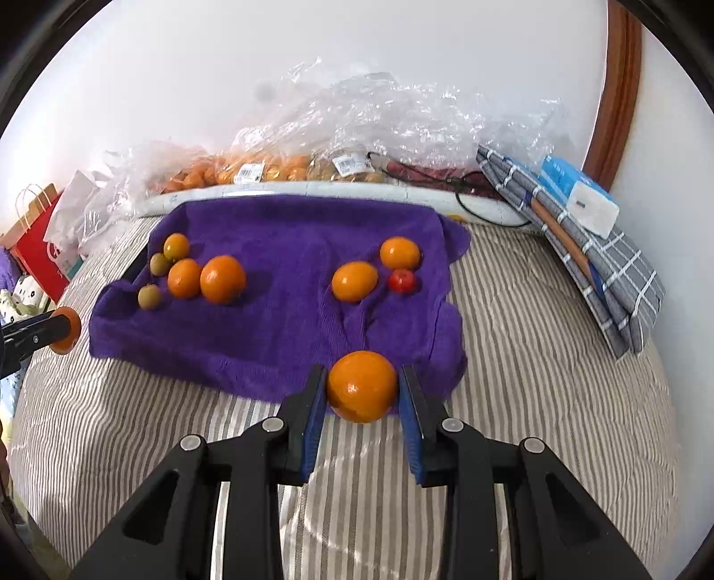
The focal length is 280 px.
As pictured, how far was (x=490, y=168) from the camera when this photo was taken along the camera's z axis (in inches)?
11.80

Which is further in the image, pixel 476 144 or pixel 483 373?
pixel 476 144

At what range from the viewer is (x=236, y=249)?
283 mm

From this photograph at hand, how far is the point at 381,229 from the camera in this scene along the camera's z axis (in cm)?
28.7

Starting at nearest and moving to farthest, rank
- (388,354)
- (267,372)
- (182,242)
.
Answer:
(267,372) < (388,354) < (182,242)

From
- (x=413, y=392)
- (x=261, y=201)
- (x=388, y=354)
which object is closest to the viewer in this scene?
(x=413, y=392)

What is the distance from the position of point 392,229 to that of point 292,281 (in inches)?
4.67

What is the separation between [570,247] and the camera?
8.87 inches

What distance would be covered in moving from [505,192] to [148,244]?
1.442 feet

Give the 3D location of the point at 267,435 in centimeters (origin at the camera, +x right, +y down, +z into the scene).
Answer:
(-2.7, 3.8, 6.9)

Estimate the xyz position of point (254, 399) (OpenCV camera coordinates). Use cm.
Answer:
(-7.9, 7.0, 18.1)

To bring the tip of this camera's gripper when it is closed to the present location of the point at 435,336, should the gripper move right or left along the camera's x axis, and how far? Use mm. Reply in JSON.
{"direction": "right", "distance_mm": 50}

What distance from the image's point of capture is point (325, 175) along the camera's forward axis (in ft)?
1.127

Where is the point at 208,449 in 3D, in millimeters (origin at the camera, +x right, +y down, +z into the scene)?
(-45, 43, 64)

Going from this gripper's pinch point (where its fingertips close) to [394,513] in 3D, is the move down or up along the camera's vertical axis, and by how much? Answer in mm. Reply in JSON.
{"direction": "down", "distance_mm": 93}

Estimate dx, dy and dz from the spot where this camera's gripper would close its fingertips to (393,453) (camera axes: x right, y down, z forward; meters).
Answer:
(0.019, 0.061, 0.031)

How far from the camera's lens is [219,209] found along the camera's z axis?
30.0 cm

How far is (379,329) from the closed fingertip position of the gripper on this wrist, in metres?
0.084

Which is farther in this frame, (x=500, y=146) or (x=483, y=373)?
(x=500, y=146)

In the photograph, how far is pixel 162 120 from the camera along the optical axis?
347 mm

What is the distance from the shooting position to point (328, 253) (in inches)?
10.57

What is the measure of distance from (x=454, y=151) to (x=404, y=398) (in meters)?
0.336

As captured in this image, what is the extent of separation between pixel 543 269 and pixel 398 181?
240 millimetres

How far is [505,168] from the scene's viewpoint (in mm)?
275

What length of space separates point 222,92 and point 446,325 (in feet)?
1.693

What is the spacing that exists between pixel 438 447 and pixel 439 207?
0.292 meters

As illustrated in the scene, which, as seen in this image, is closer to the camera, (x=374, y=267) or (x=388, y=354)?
(x=388, y=354)
